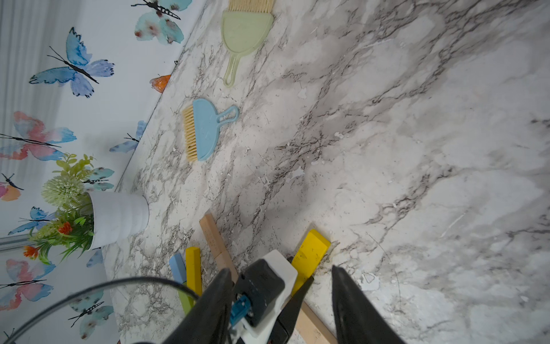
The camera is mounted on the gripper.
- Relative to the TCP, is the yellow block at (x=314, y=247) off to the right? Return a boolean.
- True
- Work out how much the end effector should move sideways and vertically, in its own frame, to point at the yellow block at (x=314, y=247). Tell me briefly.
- It's 4.7 centimetres to the right and 10.7 centimetres down.
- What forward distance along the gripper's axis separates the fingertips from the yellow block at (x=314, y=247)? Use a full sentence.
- Only counting the approach direction, the yellow block at (x=314, y=247) is forward of the fingertip plane by 12.0 centimetres.
